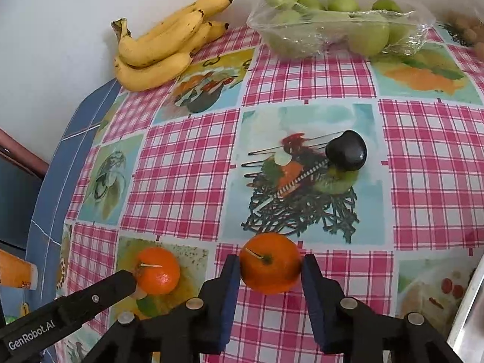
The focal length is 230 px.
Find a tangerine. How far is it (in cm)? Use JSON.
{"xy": [270, 258], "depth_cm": 12.2}
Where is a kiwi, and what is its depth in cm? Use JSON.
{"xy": [336, 180], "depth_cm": 15.6}
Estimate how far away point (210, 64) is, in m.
0.26
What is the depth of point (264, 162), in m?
0.18
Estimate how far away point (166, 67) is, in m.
0.25
